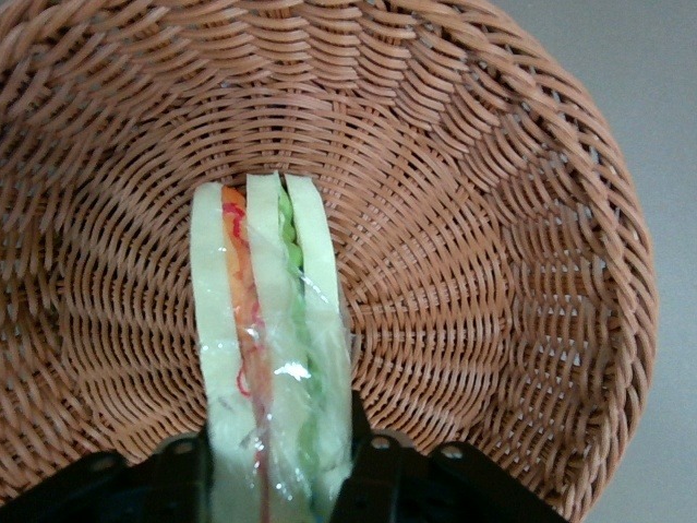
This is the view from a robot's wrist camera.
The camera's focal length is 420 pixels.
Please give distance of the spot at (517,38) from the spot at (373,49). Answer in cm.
About 4.9 centimetres.

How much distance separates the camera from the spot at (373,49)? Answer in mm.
The depth is 155 millimetres.

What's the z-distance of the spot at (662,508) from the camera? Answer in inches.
The camera is 9.7 inches from the spot at (662,508).

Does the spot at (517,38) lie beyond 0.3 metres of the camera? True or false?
False.

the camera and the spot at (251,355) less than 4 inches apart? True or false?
False.

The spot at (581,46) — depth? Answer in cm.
19.2 centimetres from the camera.

